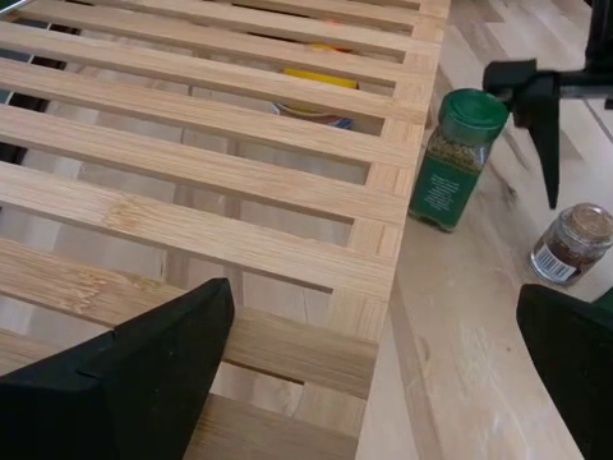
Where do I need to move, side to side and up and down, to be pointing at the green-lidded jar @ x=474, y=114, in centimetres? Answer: Right: 8.7 centimetres and up: 3.7 centimetres
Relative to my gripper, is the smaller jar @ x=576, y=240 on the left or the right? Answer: Right
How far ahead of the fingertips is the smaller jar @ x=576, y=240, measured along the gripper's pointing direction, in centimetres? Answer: 17.0 centimetres
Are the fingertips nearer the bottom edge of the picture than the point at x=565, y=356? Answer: No
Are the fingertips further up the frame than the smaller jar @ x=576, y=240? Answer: No
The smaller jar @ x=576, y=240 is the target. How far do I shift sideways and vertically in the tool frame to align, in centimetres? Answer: Right: 16.3 centimetres and down: 4.6 centimetres
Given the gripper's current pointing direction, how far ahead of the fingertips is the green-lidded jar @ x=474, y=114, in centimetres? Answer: 18.6 centimetres
